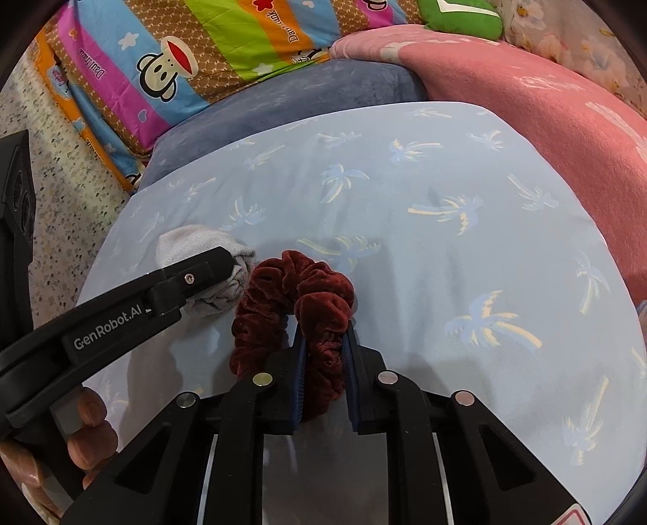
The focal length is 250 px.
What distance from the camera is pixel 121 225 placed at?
33.3cm

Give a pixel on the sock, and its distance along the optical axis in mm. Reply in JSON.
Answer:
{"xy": [194, 246], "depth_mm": 130}

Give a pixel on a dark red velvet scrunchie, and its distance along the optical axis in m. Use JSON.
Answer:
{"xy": [291, 291], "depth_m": 0.125}

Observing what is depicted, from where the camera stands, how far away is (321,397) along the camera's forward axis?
0.106 meters

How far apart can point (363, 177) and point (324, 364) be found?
15.6cm

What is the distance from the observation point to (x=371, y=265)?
0.152m

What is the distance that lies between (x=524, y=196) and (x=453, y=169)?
6.7cm

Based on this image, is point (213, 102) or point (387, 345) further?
point (213, 102)

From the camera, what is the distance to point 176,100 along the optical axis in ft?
1.783

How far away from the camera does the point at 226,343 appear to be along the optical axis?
148 mm

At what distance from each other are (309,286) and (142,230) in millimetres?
299

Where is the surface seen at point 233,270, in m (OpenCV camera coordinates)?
(-0.054, -0.001, 0.141)

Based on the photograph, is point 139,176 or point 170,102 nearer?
point 170,102

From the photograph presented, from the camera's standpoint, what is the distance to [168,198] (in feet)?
0.987

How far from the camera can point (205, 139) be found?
1.366 ft

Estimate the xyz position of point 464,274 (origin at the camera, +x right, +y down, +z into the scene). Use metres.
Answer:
(0.082, 0.001, 0.132)

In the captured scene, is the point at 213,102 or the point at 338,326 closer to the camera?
the point at 338,326

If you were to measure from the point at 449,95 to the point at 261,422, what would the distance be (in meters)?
0.579

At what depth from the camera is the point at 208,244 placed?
0.443 ft
